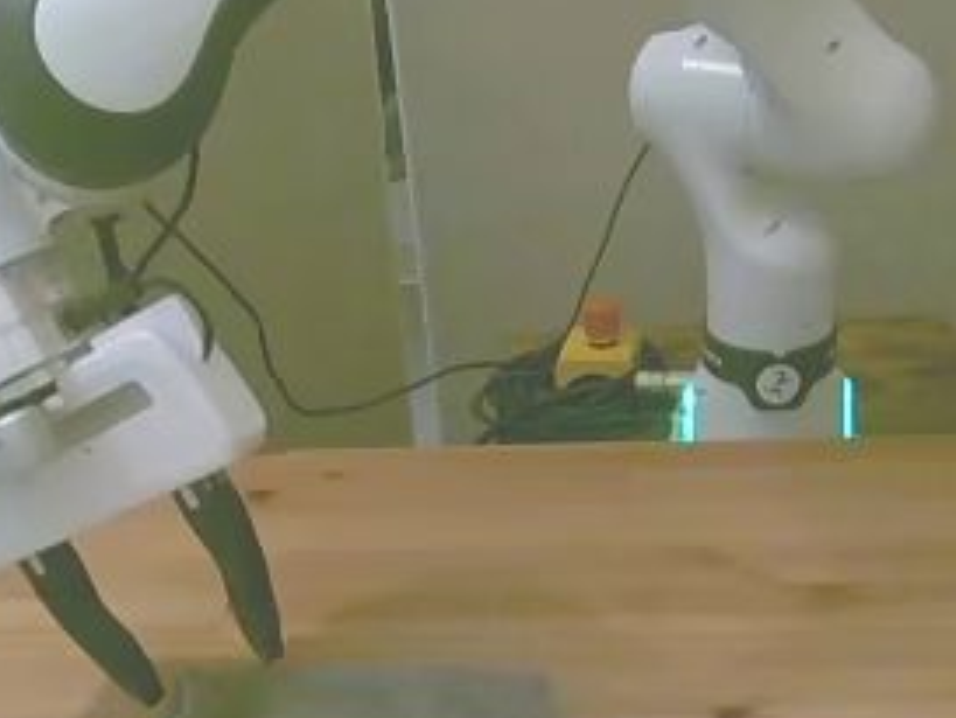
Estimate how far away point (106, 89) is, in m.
0.559
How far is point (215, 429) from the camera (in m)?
0.631
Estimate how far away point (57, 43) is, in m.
0.551
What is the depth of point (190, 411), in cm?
63.1
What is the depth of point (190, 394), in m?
0.627
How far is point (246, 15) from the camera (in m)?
0.597
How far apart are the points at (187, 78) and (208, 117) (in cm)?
2.0
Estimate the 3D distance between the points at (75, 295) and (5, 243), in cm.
3.9
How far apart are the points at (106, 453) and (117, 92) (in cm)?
17.3
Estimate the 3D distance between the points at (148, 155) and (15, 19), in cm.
7.0
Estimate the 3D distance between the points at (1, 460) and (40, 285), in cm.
9.5
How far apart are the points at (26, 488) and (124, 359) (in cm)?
9.9
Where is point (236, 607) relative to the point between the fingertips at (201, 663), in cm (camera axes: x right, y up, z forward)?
2.7, 3.1, -3.7
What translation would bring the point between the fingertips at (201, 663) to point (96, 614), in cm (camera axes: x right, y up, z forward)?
-5.5, 2.5, 0.1
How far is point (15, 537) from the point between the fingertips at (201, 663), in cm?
11.1
